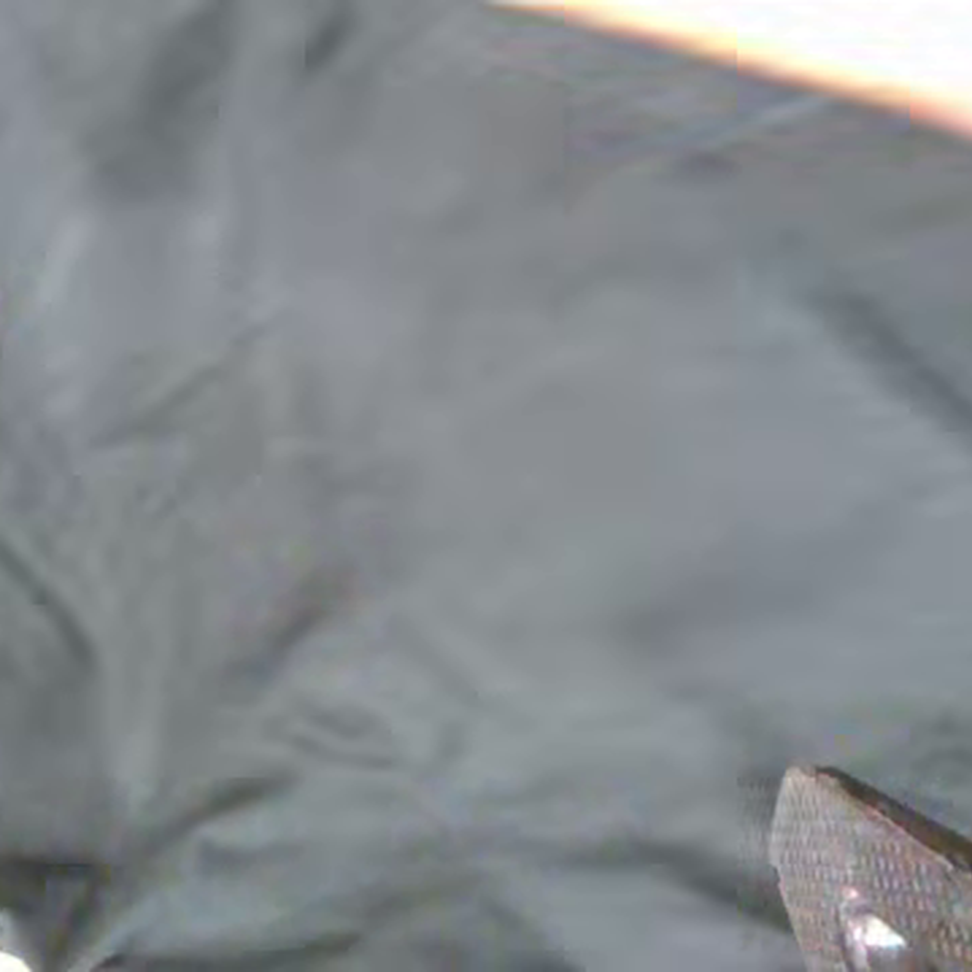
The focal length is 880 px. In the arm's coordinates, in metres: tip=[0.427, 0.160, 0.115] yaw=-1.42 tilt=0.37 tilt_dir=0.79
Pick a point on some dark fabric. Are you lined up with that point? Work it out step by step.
Dark fabric: at (387, 430)
Where the gripper would land: (500, 559)
Gap right in the image ≈ -0.028 m
Gap up in the image ≈ 0.031 m
Image right, in the arm's axes = (cos(yaw), sin(yaw)) = (cos(-1.42), sin(-1.42)) = (0.150, -0.989)
Image up, in the arm's axes = (-sin(yaw), cos(yaw)) = (0.989, 0.150)
Move = gap right * image right + gap up * image up = -0.028 * (0.150, -0.989) + 0.031 * (0.989, 0.150) = (0.026, 0.032) m
Goal = tip + move = (0.427, 0.160) + (0.026, 0.032) = (0.453, 0.192) m
Length of the move = sqrt(0.026^2 + 0.032^2) = 0.041 m
Lined up (within 0.02 m)? 0.041 >= 0.02, so no
